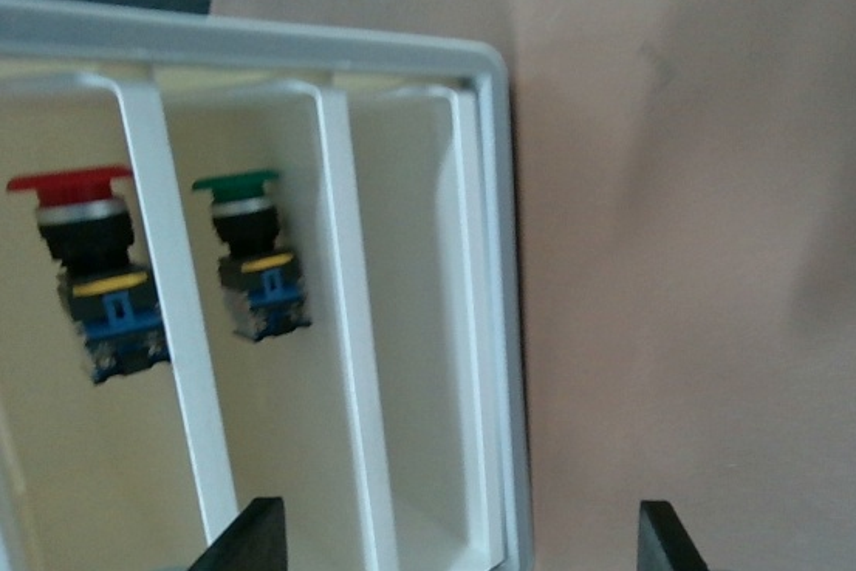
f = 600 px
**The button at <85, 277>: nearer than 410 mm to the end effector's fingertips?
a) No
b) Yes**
b)

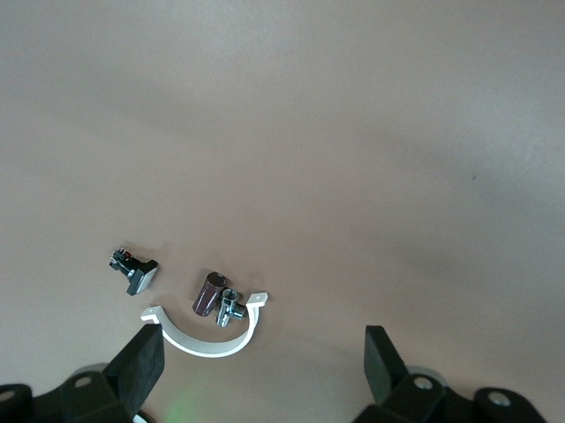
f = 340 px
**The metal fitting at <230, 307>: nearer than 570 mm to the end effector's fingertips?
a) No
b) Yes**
b)

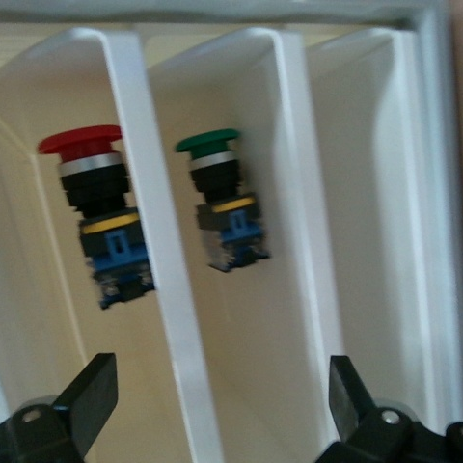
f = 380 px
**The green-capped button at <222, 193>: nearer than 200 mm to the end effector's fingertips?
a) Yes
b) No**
a)

